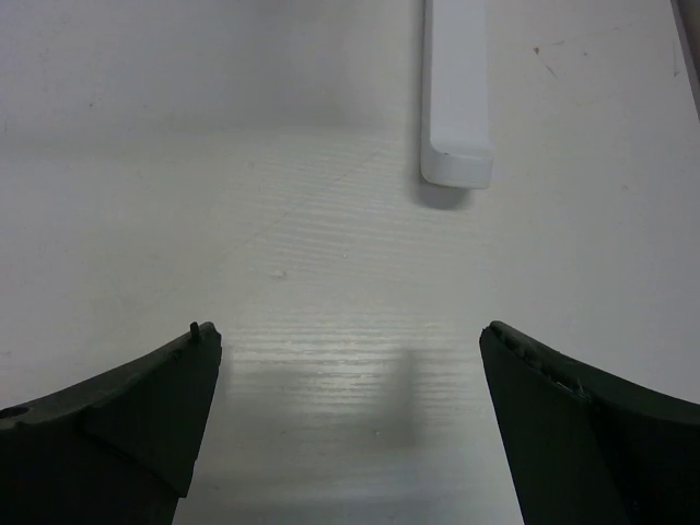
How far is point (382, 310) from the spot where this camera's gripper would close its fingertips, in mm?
46

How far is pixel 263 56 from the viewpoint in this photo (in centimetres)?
22.0

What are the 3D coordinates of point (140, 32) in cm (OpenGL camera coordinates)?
(-10.6, 11.6, -21.1)

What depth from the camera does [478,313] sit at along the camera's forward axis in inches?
7.93

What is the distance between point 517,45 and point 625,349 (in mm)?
187

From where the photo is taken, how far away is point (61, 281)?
17.1cm

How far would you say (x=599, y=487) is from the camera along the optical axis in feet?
0.255

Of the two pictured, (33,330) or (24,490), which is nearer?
(24,490)

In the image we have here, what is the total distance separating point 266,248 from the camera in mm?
191

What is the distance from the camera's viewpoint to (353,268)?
0.641 feet

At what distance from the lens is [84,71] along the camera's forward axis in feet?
0.653

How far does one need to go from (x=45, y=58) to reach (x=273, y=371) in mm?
179

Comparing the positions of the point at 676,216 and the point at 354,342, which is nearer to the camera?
the point at 354,342

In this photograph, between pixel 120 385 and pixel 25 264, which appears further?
pixel 25 264

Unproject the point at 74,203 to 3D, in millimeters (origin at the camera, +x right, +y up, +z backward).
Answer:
(-119, 26, -181)

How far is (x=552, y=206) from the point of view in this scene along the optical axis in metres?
0.230

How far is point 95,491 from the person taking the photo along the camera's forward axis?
0.251 feet

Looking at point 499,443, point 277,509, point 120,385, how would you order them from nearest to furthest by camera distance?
point 120,385 → point 277,509 → point 499,443

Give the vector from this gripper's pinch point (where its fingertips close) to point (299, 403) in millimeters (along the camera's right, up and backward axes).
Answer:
(-21, -33, -26)

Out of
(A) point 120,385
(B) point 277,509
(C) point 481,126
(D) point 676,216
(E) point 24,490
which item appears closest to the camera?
(E) point 24,490

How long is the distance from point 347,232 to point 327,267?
0.020 meters

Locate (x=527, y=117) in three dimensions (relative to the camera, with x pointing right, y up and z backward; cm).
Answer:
(9.9, 8.5, -24.6)

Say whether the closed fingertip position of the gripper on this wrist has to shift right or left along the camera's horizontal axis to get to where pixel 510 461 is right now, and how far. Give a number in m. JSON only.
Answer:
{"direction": "right", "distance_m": 0.047}

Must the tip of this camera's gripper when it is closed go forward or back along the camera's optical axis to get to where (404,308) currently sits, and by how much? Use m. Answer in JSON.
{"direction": "forward", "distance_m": 0.046}

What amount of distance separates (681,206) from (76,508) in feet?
0.995

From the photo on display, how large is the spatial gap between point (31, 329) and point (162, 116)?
0.107m

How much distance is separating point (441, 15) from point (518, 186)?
0.100 meters
